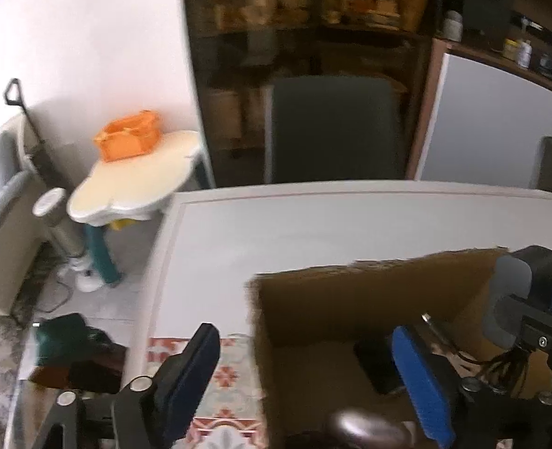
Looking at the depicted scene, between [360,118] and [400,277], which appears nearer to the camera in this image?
[400,277]

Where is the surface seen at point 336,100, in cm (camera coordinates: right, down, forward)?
(15.7, -34.0, 71.7)

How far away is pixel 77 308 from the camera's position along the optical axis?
119.8 cm

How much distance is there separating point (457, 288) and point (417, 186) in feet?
1.06

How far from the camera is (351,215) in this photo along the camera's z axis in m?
0.46

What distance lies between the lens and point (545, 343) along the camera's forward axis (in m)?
0.07

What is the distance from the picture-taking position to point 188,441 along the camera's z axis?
0.758ft

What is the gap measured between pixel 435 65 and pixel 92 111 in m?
1.59

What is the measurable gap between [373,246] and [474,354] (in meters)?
0.21

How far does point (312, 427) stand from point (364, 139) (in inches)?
28.35

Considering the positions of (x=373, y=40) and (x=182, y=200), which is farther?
(x=373, y=40)

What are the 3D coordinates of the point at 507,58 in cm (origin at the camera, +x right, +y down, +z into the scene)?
(98.8, -79.2, 80.2)

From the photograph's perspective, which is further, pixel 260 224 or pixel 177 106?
pixel 177 106

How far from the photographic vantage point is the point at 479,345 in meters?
0.23

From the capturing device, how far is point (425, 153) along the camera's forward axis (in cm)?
95.2

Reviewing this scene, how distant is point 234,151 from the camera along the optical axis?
1.15 meters

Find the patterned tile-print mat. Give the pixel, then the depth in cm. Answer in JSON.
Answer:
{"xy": [226, 448], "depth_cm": 22.5}

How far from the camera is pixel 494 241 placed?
0.39 m
